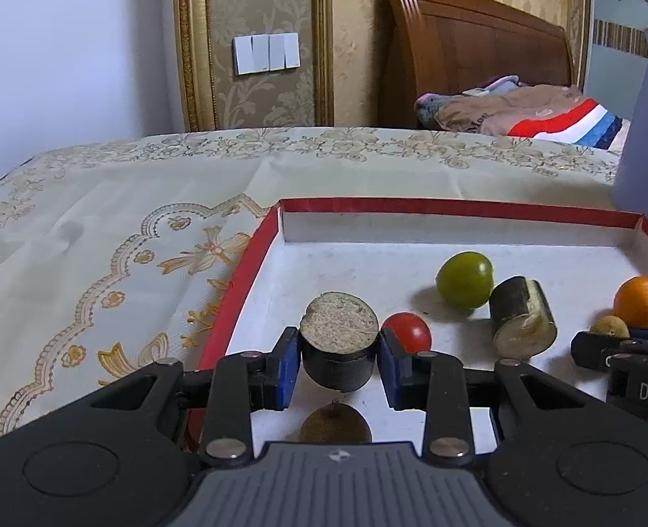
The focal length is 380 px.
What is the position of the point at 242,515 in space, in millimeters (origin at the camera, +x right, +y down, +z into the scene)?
(-12, 37, 46)

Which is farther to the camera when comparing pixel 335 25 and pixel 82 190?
pixel 335 25

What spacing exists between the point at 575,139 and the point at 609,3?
265.3cm

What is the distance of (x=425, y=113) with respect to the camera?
1005mm

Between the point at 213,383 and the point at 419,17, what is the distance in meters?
1.225

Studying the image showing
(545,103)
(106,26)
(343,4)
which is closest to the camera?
(106,26)

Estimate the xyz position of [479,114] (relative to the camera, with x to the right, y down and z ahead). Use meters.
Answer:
(0.427, -0.408, 0.929)

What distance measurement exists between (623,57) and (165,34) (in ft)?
11.718

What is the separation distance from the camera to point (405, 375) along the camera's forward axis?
10.2 cm

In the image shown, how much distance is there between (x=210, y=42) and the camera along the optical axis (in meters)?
0.700

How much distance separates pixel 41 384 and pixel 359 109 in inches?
43.71

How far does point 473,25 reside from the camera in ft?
3.821

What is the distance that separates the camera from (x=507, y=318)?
0.174 m

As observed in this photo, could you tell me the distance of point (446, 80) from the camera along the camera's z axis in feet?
3.641

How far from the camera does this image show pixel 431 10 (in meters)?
1.007

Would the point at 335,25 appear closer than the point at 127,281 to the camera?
No

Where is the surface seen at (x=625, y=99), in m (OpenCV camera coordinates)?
(2.664, -1.416, 2.339)

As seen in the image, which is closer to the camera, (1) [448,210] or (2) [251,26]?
(1) [448,210]

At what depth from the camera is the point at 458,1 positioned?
3.568 feet

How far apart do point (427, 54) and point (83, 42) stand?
3.160 ft

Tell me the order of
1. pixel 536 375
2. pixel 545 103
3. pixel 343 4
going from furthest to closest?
pixel 545 103 > pixel 343 4 > pixel 536 375

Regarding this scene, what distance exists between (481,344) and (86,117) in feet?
2.817

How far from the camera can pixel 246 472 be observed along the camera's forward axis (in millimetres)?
56
